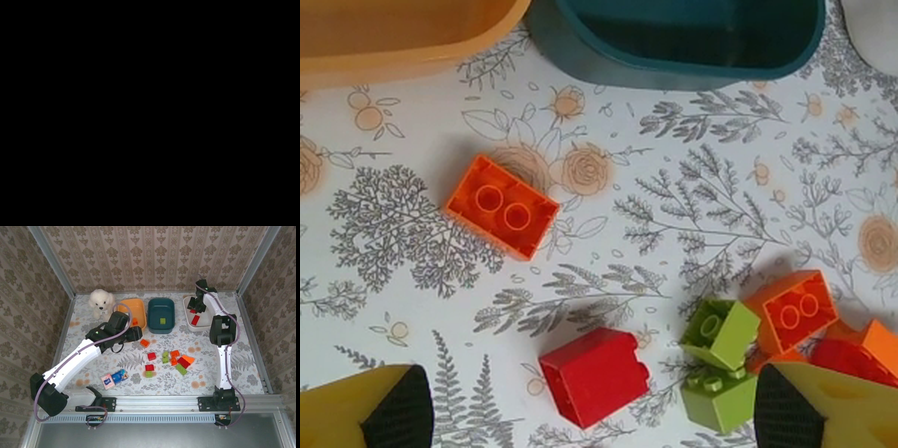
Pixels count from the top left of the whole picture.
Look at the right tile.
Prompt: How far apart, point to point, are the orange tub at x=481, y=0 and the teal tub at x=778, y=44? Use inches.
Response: About 7 inches.

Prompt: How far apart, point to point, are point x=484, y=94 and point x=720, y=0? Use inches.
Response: About 7 inches.

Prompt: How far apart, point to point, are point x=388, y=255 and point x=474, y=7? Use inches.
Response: About 5 inches.

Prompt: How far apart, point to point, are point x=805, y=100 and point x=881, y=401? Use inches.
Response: About 14 inches.

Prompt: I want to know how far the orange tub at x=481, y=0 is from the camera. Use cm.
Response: About 28 centimeters.

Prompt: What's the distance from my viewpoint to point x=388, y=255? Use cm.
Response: About 27 centimeters.

